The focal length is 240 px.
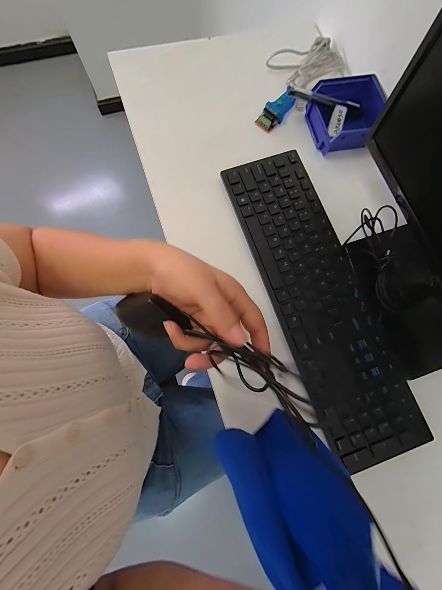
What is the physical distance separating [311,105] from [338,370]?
1.341 ft

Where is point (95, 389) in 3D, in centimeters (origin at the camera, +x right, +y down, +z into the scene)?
(-12.0, 9.1, 23.5)

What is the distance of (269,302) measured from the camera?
33.4 centimetres

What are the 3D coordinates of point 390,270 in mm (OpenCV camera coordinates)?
(237, -35, 343)

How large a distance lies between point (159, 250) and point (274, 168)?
0.249 m

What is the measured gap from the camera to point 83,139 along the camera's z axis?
1382 mm

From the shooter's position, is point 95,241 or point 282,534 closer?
point 282,534

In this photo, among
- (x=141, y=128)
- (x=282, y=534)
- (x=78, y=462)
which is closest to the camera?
(x=282, y=534)

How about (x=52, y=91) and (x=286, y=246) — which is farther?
(x=52, y=91)

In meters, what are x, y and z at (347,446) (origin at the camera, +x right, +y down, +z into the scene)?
(0.154, 0.184, 0.298)

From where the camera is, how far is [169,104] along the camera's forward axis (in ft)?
1.315

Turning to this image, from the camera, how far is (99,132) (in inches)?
53.14

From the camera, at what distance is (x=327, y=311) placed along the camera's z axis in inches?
13.02

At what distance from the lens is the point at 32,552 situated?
0.489 ft

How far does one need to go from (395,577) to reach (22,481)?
225 millimetres

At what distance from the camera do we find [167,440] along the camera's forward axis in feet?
1.549

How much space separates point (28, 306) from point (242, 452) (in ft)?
0.796

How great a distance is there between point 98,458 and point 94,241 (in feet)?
0.695

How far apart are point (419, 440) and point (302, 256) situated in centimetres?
27.1

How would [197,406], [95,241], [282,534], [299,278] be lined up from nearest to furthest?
[282,534] < [95,241] < [299,278] < [197,406]

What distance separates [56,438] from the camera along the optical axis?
186mm

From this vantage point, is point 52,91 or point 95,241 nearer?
point 95,241

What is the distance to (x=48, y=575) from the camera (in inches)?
6.07
